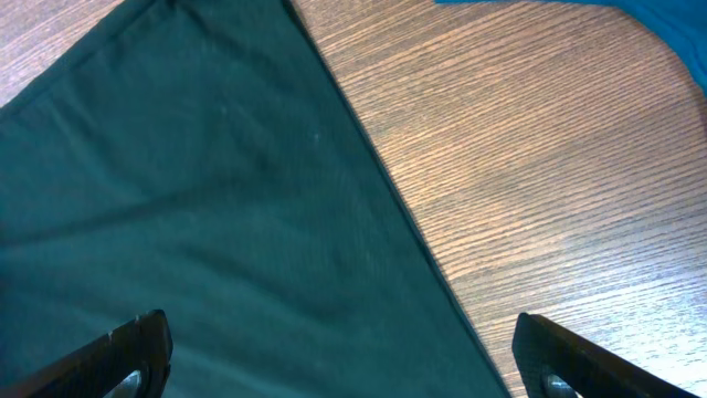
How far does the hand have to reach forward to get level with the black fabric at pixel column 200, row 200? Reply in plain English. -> The black fabric at pixel column 200, row 200: 15.5 centimetres.
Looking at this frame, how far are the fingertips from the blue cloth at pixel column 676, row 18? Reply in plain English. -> 22.5 centimetres away.
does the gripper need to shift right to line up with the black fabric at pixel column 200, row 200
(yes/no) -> No
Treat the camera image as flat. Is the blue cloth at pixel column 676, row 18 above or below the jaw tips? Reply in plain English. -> In the camera image, the blue cloth at pixel column 676, row 18 is above the jaw tips.
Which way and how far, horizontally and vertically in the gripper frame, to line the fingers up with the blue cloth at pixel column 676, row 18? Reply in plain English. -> Shift 16.4 centimetres right and 7.9 centimetres up.
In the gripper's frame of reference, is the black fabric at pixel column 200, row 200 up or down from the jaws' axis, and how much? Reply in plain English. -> You'd move 3.5 centimetres down.
